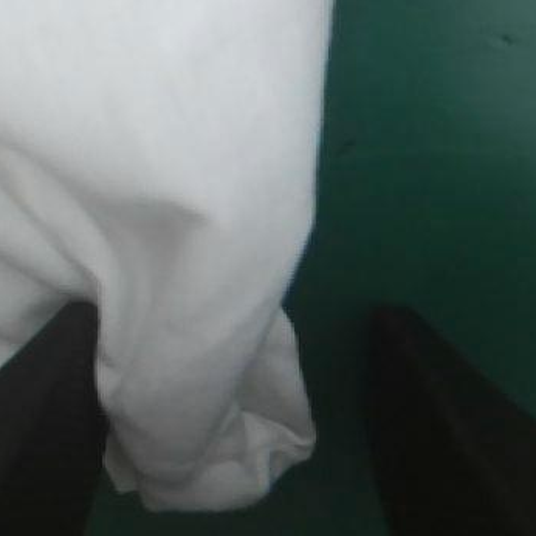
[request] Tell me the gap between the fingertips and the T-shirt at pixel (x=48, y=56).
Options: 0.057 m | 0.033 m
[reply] 0.057 m
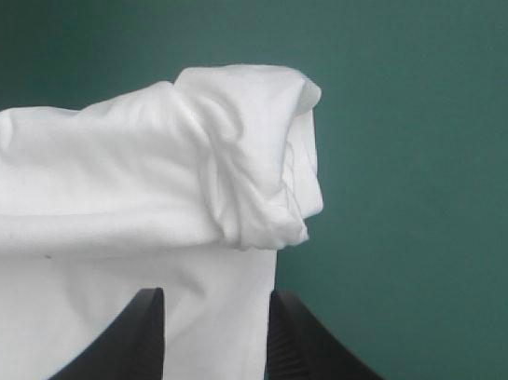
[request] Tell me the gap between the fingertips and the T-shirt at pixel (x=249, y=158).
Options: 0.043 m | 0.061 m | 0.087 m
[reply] 0.061 m
